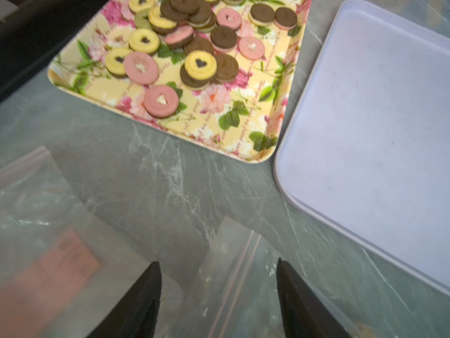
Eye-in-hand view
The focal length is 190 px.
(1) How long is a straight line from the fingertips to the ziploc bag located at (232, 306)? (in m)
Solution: 0.058
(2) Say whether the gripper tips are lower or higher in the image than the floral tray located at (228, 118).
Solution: lower
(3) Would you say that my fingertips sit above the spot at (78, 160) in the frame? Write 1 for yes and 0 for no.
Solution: 0
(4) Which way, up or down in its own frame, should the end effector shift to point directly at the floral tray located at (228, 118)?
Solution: up
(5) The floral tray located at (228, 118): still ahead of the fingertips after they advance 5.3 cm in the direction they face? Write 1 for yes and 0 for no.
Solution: 1
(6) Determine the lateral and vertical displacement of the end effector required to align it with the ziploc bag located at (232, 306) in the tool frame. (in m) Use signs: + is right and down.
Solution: 0.008, 0.055
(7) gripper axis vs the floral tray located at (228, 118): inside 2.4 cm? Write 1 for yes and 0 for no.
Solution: 0
